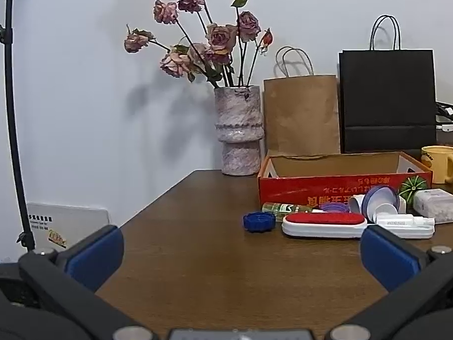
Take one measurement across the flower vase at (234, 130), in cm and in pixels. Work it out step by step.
True span: about 12.7 cm
Endpoints: (216, 132), (263, 128)
Apparent span = sqrt((263 - 216)^2 + (132 - 128)^2) = 47 px
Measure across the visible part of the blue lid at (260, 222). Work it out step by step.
True span: about 5.4 cm
Endpoints: (242, 222), (275, 222)
Apparent span = 275 - 242 = 33 px
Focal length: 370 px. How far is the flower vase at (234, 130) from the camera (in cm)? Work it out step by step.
Depth = focal length * true span / apparent span = 370 * 12.7 / 47 = 100.0 cm
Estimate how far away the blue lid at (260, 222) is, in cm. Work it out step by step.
Depth = focal length * true span / apparent span = 370 * 5.4 / 33 = 60.5 cm
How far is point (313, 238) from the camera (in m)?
0.560
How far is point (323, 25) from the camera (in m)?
1.037
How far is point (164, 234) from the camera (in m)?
0.607
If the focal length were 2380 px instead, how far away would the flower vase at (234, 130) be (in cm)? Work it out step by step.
Depth = focal length * true span / apparent span = 2380 * 12.7 / 47 = 643.1 cm
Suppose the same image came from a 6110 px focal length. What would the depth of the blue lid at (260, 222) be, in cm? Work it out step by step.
Depth = focal length * true span / apparent span = 6110 * 5.4 / 33 = 999.8 cm
